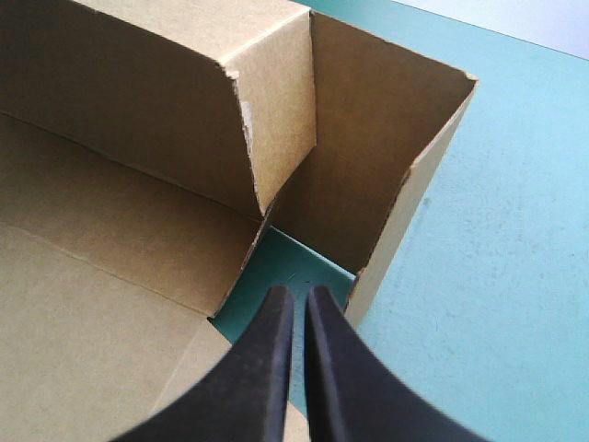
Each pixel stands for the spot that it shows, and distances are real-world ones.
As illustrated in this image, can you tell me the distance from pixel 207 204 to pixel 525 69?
46.7cm

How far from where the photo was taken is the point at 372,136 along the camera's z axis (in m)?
0.260

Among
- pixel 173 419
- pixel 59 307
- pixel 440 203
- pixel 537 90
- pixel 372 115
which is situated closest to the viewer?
pixel 173 419

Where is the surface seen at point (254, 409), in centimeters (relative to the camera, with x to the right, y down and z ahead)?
(-0.6, 3.1, 6.7)

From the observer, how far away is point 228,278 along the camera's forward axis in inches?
13.31

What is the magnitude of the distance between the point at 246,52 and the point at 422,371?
248 mm

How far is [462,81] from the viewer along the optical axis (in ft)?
0.697

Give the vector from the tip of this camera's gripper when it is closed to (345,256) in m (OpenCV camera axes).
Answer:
(0.039, 0.012, 0.227)

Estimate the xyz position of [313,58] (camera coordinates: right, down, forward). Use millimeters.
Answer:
(11, -75, 242)

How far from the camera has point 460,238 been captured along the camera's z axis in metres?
0.400

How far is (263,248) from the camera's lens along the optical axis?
367 mm

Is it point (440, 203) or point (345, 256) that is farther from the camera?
point (440, 203)

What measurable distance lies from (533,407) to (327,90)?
0.259 m

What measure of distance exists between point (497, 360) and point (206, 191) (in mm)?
253

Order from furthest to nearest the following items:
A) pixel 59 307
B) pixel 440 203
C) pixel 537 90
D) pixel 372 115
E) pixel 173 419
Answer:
pixel 537 90 → pixel 440 203 → pixel 59 307 → pixel 372 115 → pixel 173 419

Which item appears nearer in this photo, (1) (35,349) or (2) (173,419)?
(2) (173,419)

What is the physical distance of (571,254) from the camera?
0.407 metres

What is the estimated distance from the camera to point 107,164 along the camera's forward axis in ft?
1.275

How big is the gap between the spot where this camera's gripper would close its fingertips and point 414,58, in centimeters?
14.7

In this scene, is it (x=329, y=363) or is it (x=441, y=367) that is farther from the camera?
(x=441, y=367)

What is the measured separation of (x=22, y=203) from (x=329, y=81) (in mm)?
263

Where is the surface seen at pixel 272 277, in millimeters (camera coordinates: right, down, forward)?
(-16, 60, 351)

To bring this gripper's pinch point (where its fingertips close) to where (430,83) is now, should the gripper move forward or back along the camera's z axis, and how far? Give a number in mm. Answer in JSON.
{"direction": "forward", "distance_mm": 98}

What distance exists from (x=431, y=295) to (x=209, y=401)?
317 mm

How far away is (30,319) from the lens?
30.3 cm

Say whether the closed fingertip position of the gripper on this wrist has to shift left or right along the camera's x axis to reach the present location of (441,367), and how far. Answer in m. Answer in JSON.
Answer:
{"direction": "right", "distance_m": 0.103}

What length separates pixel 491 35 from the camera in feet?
2.105
